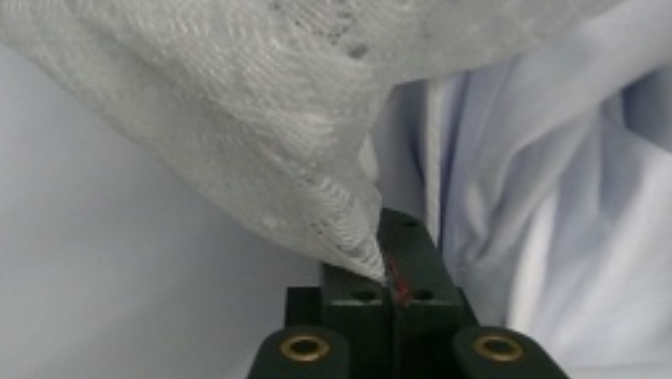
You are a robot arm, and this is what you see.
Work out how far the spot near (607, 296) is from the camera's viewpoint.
~16.8 cm
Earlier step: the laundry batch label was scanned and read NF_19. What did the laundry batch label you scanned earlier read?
NF_19
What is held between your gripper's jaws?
The corner of the lacy fabric
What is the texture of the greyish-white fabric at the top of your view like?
Sheer, lacy and woven
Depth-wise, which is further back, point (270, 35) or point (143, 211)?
point (143, 211)
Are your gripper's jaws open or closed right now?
Closed
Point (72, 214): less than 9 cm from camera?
no
